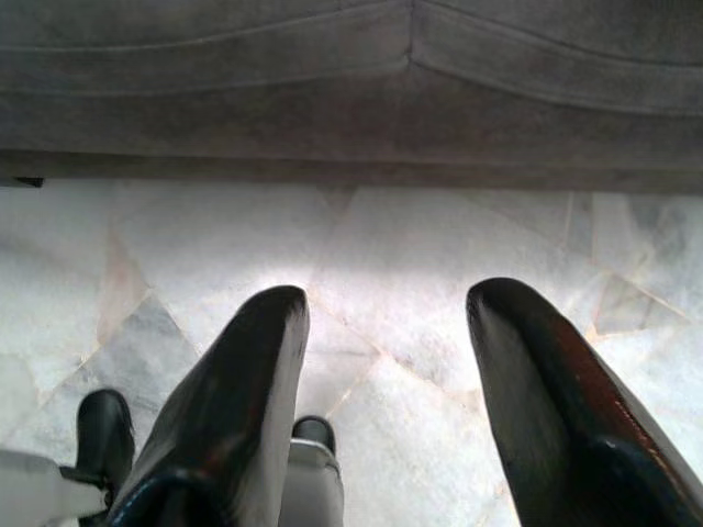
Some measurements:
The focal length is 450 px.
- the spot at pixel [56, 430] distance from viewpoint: 0.619 metres
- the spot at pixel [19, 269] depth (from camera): 0.663 metres
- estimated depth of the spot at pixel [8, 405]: 0.624 metres
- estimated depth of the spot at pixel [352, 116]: 0.384 metres
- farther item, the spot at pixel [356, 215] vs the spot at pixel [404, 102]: the spot at pixel [356, 215]
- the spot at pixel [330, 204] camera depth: 0.705 metres
